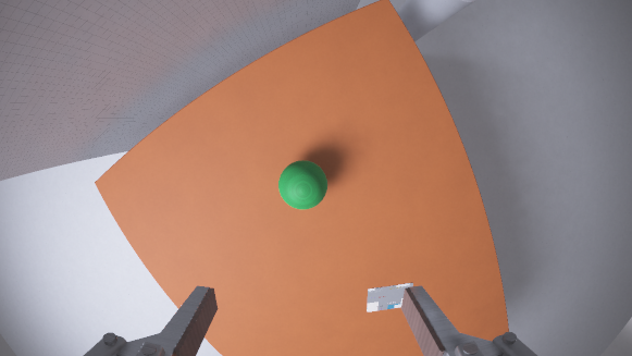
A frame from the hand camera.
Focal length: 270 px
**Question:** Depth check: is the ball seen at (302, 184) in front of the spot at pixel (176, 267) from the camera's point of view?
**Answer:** Yes.

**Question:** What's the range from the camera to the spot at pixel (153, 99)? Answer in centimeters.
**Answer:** 39.2

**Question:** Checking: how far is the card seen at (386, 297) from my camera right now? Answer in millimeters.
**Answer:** 448

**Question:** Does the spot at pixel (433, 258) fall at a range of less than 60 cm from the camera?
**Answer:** Yes.

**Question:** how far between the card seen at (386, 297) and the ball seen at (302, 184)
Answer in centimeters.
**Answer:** 27.7

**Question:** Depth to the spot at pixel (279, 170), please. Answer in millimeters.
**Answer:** 397

